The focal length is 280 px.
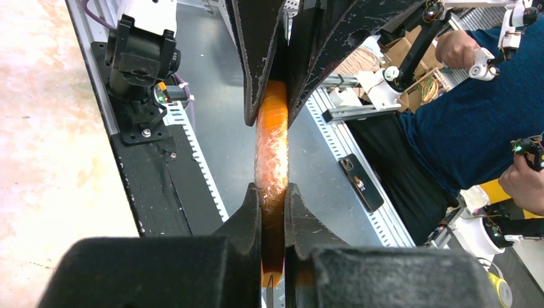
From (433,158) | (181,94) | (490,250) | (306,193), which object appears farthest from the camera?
(433,158)

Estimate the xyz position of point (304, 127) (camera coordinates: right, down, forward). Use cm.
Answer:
(6.8, -6.5, 68.0)

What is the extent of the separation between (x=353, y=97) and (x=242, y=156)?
528mm

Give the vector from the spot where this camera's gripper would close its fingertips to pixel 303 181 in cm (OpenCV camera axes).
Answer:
(5.6, 3.9, 43.6)

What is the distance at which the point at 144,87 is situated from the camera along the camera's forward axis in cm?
42.1

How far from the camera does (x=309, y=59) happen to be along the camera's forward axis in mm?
123

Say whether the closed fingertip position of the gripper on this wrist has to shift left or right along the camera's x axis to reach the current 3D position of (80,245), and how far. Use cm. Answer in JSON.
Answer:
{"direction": "left", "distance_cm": 2.4}

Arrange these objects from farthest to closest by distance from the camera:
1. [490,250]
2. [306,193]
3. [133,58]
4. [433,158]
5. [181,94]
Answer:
[433,158]
[490,250]
[306,193]
[181,94]
[133,58]

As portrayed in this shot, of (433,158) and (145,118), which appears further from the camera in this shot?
(433,158)

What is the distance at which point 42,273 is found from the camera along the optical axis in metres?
0.296

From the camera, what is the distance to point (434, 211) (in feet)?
2.944

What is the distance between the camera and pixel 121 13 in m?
0.335

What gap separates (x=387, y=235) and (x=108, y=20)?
0.741 metres

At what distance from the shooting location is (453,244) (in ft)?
0.109

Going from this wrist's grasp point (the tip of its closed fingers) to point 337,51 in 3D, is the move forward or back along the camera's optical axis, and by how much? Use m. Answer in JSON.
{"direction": "back", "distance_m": 0.035}

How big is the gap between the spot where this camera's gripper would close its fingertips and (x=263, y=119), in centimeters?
3.8

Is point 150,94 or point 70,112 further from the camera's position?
point 150,94

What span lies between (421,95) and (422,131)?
2122 millimetres

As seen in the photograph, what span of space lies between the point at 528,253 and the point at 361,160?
2421 millimetres

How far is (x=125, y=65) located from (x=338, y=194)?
18.89 inches

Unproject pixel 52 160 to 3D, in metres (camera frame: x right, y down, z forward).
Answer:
(-0.288, 0.008, 0.352)

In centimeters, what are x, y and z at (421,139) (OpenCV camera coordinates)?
(50.5, -5.0, 95.8)

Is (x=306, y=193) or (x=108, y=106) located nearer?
(x=108, y=106)

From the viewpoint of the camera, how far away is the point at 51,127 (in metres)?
0.370

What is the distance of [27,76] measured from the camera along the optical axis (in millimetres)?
384

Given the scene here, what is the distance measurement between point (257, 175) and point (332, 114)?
25.09 inches

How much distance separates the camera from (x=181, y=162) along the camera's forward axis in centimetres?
44.8
